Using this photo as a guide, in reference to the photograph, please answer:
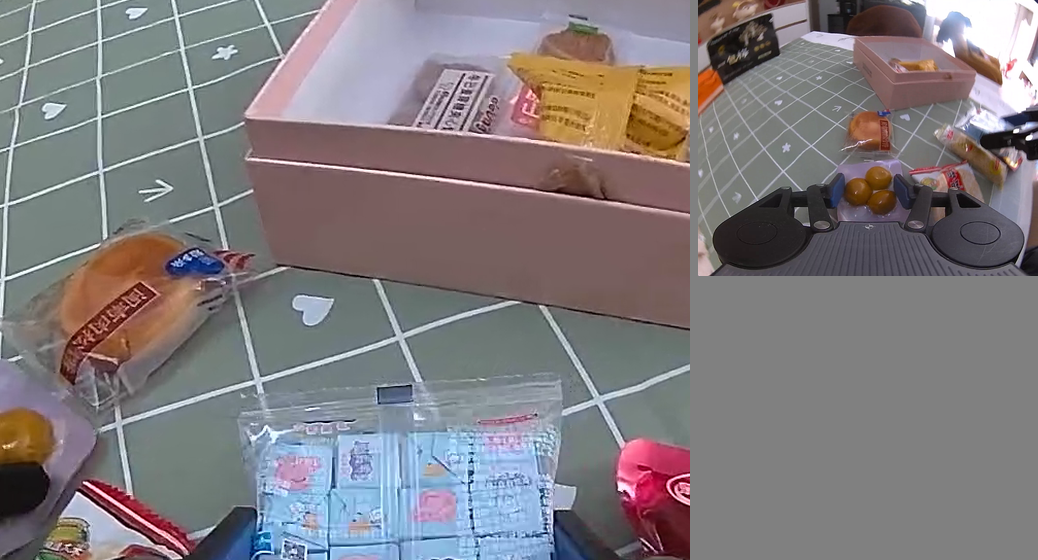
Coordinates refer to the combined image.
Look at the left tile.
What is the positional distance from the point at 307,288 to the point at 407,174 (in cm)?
6.7

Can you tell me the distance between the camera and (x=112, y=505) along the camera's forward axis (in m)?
0.23

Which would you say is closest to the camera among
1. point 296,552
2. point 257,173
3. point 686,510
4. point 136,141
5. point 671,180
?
point 296,552

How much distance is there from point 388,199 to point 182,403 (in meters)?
0.10

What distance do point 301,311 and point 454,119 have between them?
0.11 m

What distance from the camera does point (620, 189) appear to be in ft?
0.71

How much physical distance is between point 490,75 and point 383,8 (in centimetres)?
6.0

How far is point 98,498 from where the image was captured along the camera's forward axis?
0.23m

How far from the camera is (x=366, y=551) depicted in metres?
0.12

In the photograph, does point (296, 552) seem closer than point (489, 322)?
Yes

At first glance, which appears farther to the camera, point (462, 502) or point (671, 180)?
point (671, 180)

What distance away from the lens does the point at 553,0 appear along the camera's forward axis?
375 mm

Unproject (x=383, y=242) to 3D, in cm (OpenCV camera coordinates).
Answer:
(1.3, -1.3, 26.6)

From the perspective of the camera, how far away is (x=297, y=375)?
259 millimetres

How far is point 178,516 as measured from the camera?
0.750ft

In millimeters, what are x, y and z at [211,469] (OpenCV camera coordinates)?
(-43, 60, 239)

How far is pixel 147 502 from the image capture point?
233 millimetres
